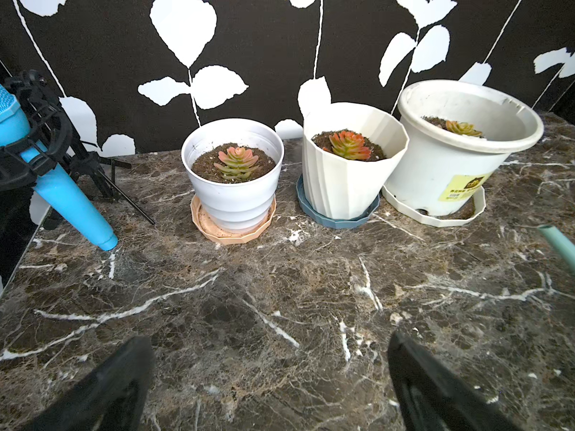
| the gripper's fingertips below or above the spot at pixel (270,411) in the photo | Above. |
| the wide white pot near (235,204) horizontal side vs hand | Left. |
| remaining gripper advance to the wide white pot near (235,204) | 20.4 centimetres. |
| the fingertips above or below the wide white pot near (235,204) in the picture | Below. |
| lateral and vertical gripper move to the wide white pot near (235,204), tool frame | Left by 4.1 centimetres, down by 4.0 centimetres. |
